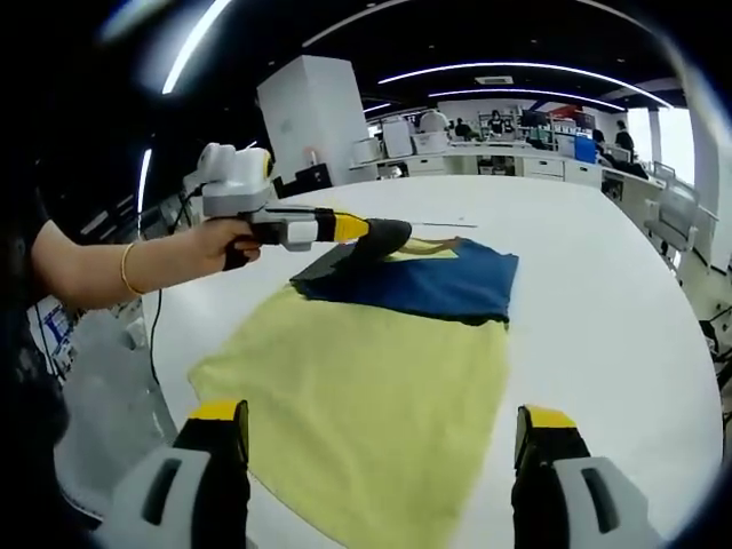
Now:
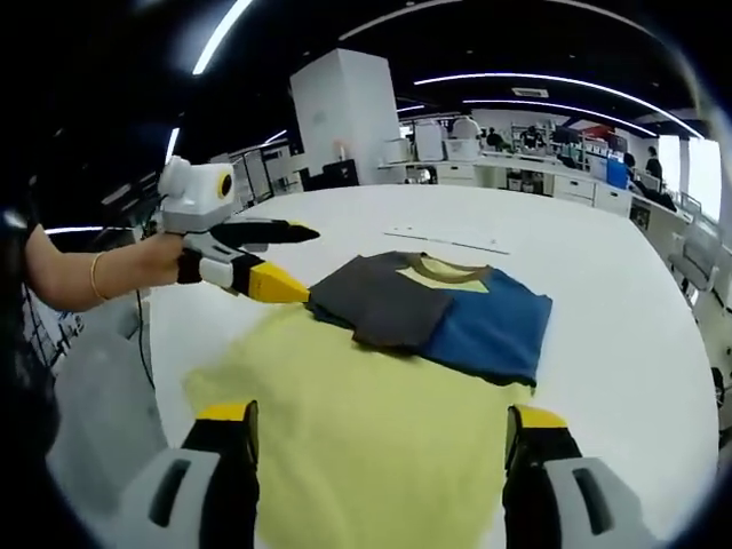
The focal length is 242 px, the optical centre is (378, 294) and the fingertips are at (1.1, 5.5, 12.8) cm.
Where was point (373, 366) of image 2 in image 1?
[363, 327]
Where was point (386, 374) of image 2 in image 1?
[375, 333]
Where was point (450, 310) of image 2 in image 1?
[425, 274]
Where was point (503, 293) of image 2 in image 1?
[472, 256]
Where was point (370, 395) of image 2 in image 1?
[363, 349]
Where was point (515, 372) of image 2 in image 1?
[488, 311]
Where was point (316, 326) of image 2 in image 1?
[308, 304]
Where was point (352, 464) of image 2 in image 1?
[355, 410]
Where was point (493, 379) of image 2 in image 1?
[470, 320]
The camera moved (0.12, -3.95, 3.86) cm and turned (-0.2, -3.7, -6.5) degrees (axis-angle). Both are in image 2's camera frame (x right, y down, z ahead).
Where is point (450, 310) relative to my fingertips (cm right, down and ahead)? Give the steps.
In image 1: (425, 274)
Lens distortion: small
Without the rotation = (425, 274) rotated by (0.2, 3.7, 6.5) degrees = (443, 279)
Disparity in y = 279 - 310 = -31 px
Pixels from centre = 279 - 294 = -15 px
Depth = (focal length * move down - pixels from centre * move ahead) / disparity = (242 * (-3.95) - (-15) * 3.86) / (-31) = (-955.9 - (-57.9)) / (-31) = -898 / (-31) = 29.0 cm
Right of the camera: about 8.9 cm
Down from the camera: about 2.0 cm
From the fingertips = (right, down, depth) - fingertips = (8.9, 2.0, 29.0) - (1.1, 5.5, 12.8) = (7.8, -3.5, 16.2) cm
Is that point where the fingertips would close? no
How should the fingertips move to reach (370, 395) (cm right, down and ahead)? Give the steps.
In image 1: (363, 349)
Lens distortion: too large to triangulate
Depth: about 21.3 cm
Right of the camera: about -0.8 cm
Down from the camera: about 9.5 cm
From the fingertips = (right, down, depth) - fingertips = (-0.8, 9.5, 21.3) - (1.1, 5.5, 12.8) = (-1.9, 4.0, 8.5) cm
Is that point where the fingertips would close? no
